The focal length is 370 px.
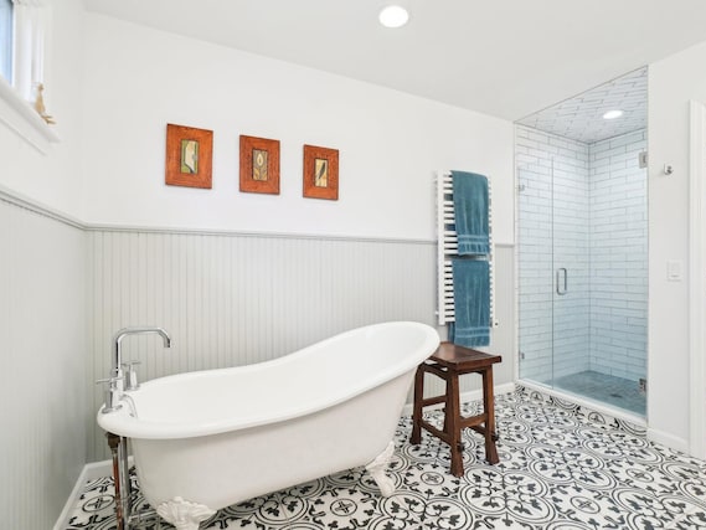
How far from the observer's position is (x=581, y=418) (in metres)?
2.69

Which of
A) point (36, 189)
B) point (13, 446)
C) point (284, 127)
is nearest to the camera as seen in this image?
point (13, 446)

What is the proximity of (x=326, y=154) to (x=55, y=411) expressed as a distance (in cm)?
197

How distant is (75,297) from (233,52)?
5.40ft

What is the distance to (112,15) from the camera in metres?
2.03

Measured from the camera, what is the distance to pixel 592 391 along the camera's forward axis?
304cm

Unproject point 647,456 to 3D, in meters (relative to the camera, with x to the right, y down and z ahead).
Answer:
(1.74, 1.13, 2.14)

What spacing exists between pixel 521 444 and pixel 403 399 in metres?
1.08

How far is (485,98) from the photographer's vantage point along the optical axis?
9.47 ft

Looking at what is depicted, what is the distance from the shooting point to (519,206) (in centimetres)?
330

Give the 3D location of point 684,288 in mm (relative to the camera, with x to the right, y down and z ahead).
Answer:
(1996, 142, 2169)

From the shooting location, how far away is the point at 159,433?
4.06 feet

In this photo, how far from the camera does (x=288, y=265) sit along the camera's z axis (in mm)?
2419

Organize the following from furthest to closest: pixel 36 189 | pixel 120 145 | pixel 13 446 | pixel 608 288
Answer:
pixel 608 288, pixel 120 145, pixel 36 189, pixel 13 446

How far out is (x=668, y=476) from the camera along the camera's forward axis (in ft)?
6.32

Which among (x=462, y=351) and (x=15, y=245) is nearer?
(x=15, y=245)

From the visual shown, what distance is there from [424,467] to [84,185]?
2380mm

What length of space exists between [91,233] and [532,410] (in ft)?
10.4

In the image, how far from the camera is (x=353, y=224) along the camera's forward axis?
2.65m

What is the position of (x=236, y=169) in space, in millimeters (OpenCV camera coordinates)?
(-710, -584, 2305)

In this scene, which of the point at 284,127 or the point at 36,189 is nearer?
the point at 36,189

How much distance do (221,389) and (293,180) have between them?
1.33m

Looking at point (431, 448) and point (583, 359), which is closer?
point (431, 448)
